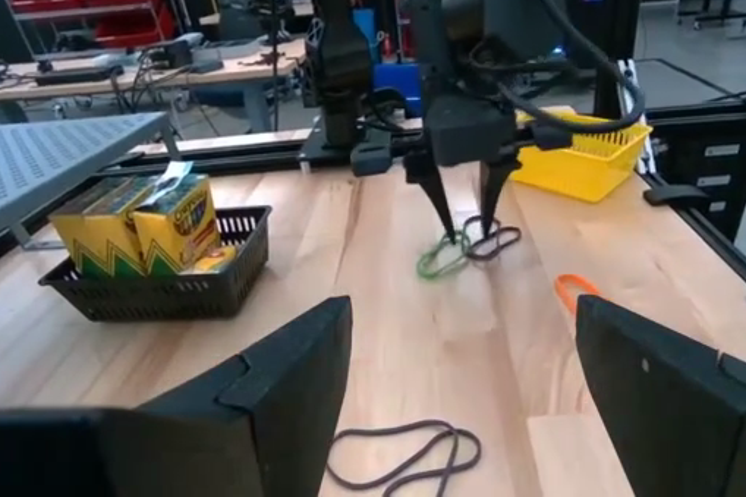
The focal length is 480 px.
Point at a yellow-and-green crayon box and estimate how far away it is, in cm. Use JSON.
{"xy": [175, 217], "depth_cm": 35.5}
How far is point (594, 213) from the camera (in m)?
0.483
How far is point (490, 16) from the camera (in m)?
0.287
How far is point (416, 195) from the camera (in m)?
0.557
